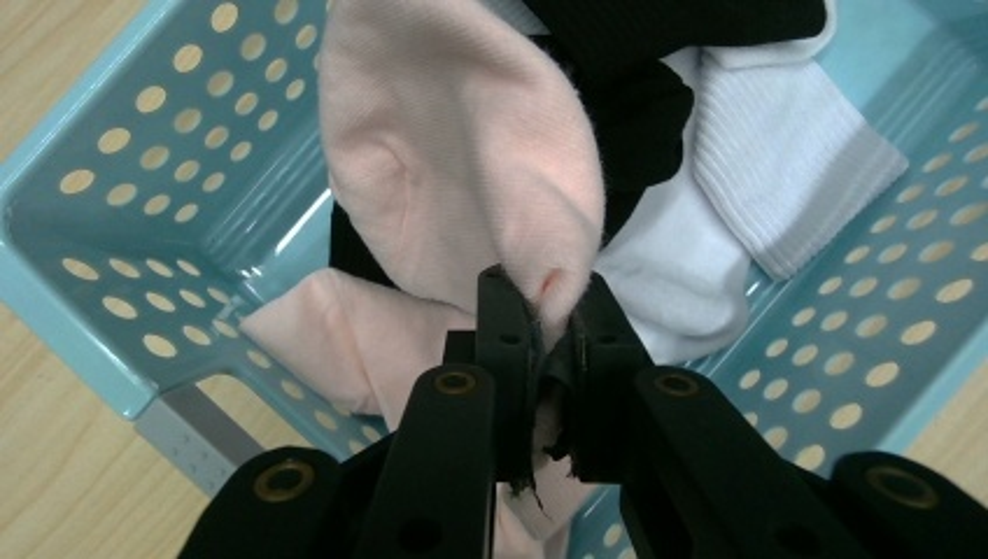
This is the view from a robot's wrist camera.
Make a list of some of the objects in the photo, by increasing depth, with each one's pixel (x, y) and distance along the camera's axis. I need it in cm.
- blue plastic basket: [178, 189], 17.1 cm
- black sock: [639, 117], 17.2 cm
- white sock: [805, 50], 19.0 cm
- black sock: [348, 252], 19.1 cm
- white sock: [784, 157], 19.5 cm
- white sock: [674, 269], 19.7 cm

